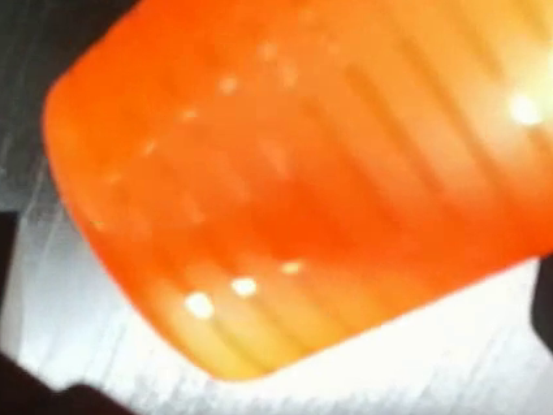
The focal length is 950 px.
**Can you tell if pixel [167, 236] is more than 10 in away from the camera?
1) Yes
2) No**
2

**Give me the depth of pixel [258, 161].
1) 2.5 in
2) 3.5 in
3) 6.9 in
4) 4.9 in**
4

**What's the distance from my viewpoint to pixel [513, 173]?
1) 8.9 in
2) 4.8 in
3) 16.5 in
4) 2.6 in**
2

